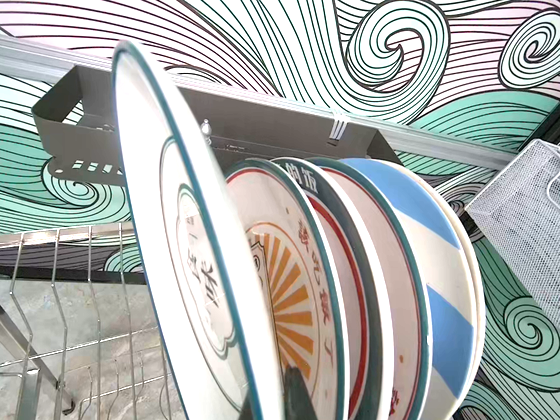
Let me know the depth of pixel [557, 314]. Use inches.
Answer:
15.4
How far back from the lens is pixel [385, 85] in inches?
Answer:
16.8
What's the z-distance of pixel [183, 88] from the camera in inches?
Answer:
14.0
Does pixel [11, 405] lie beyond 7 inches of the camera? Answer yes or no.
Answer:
Yes.
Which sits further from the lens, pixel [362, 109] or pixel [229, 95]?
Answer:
pixel [362, 109]
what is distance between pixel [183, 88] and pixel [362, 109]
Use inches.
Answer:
10.4
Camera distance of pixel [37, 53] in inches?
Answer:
12.7
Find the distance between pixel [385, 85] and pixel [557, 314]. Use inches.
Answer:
15.2
